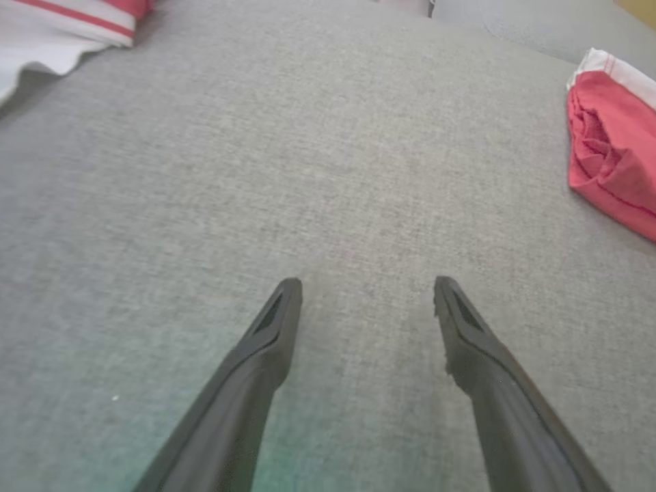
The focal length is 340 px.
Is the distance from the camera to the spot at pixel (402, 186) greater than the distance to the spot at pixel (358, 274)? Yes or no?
Yes.
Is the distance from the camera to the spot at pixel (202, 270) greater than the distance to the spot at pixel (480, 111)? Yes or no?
No.
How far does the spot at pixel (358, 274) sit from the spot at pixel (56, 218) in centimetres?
10.2cm.
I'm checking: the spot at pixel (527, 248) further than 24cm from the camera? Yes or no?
No.
